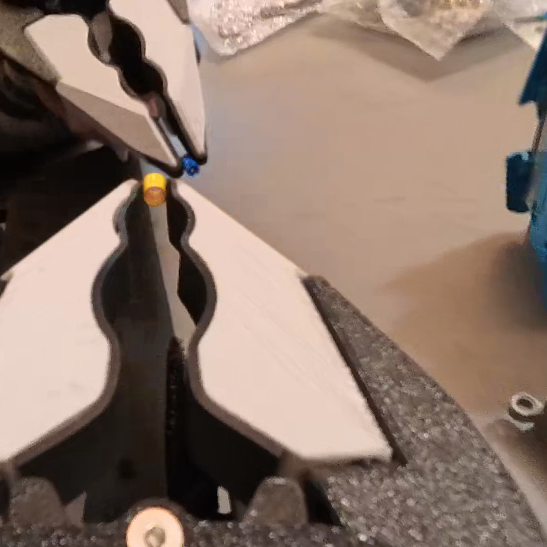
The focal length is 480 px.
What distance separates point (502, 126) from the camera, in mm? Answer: 300mm
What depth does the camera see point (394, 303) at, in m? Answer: 0.239m
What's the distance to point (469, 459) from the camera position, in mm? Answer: 73mm
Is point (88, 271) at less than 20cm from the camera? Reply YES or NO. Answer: YES
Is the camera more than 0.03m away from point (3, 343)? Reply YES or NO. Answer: YES
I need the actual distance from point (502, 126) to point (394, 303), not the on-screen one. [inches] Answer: 5.3in
